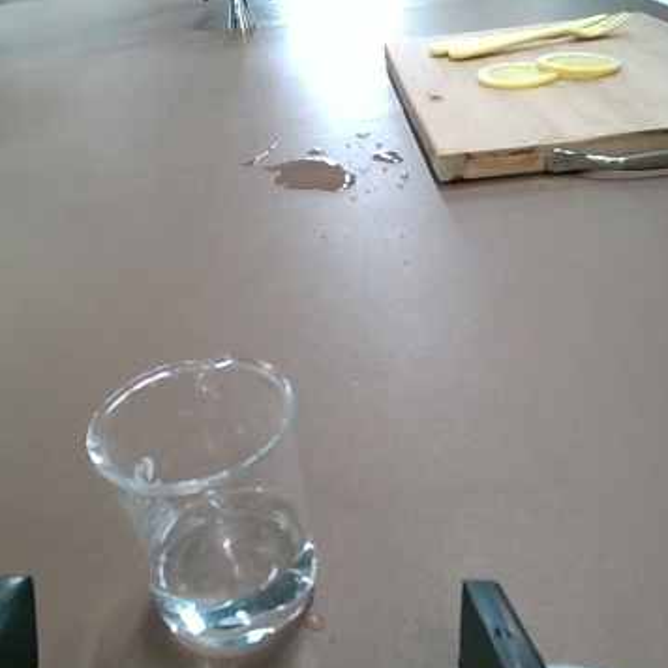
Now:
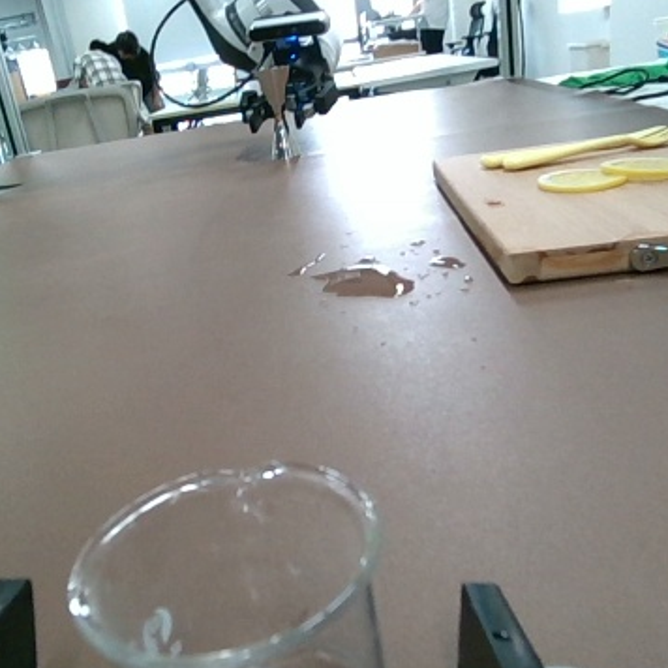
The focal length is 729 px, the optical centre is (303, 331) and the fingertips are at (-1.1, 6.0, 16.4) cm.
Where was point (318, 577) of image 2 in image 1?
[257, 436]
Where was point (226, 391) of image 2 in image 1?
[186, 284]
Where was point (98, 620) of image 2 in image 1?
[108, 464]
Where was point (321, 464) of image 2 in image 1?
[260, 359]
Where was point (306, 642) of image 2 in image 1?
[247, 476]
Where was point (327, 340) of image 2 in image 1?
[275, 233]
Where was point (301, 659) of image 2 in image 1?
[245, 489]
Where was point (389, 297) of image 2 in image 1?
[332, 191]
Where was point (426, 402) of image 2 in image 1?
[357, 296]
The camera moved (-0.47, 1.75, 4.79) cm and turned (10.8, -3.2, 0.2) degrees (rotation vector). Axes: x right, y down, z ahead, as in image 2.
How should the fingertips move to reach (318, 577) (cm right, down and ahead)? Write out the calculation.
Match in image 1: (257, 436)
Lens distortion: small, but there's too little parallax to triangulate reliably
Depth ≈ 19.0 cm
Right of the camera = (x - centre x) * depth / focal length = (318 - 303) * 19.0 / 729 = 0.4 cm
Down from the camera = (y - centre y) * depth / focal length = (577 - 331) * 19.0 / 729 = 6.4 cm
Offset = (right, down, depth) - fingertips = (0.4, 6.4, 19.0) - (-1.1, 6.0, 16.4) = (1.5, 0.4, 2.6) cm
Would closing now pinch that exact spot? no
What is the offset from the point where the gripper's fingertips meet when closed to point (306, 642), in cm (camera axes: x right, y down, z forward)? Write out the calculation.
Match in image 1: (247, 476)
Lens distortion: small, but there's too little parallax to triangulate reliably
Depth ≈ 16.0 cm
Right of the camera = (x - centre x) * depth / focal length = (306 - 303) * 16.0 / 729 = 0.1 cm
Down from the camera = (y - centre y) * depth / focal length = (642 - 331) * 16.0 / 729 = 6.8 cm
Offset = (right, down, depth) - fingertips = (0.1, 6.8, 16.0) - (-1.1, 6.0, 16.4) = (1.2, 0.8, -0.4) cm
Would closing now pinch that exact spot? yes
